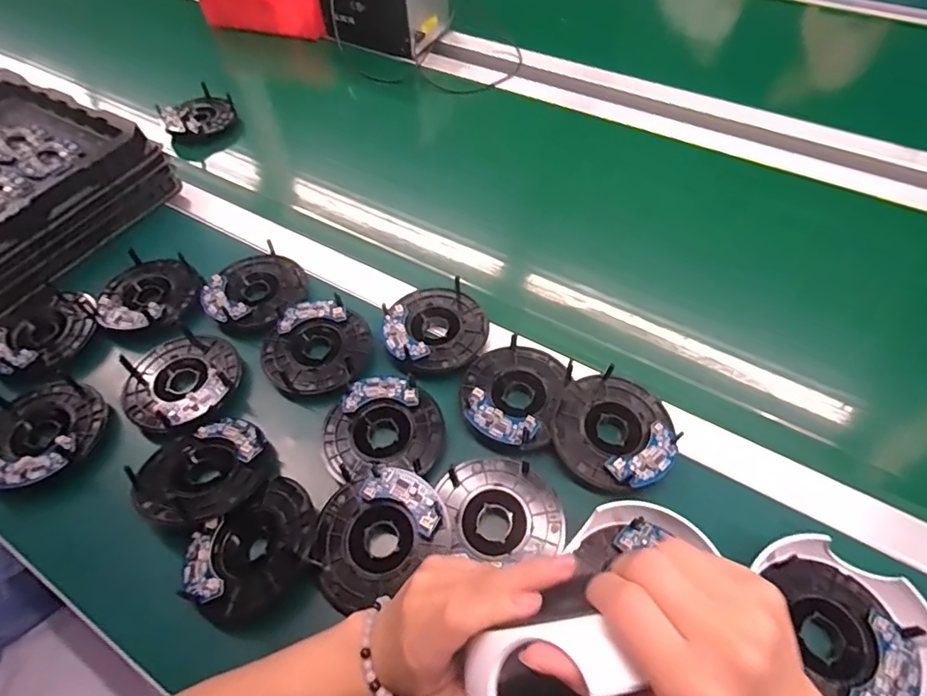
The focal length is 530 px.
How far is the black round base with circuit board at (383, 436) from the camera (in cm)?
44.8
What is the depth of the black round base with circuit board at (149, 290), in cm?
54.3
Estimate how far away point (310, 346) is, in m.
0.486
